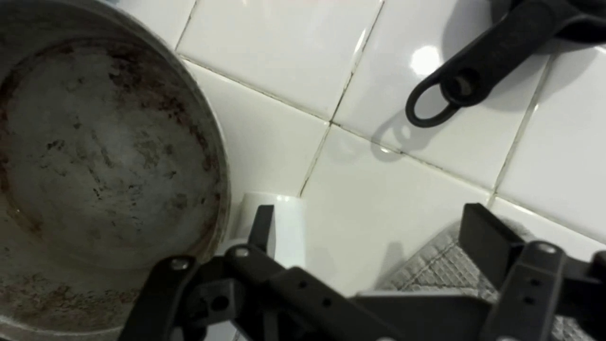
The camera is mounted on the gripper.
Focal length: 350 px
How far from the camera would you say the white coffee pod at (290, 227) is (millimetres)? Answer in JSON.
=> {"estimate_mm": 212}
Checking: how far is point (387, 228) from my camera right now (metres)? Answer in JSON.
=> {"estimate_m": 0.217}
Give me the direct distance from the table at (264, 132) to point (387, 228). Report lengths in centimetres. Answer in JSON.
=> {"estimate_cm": 9.9}
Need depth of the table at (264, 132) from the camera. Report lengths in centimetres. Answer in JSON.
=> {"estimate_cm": 22.2}
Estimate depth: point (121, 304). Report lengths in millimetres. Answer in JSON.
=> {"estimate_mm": 186}
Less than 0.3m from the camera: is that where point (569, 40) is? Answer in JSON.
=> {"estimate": true}
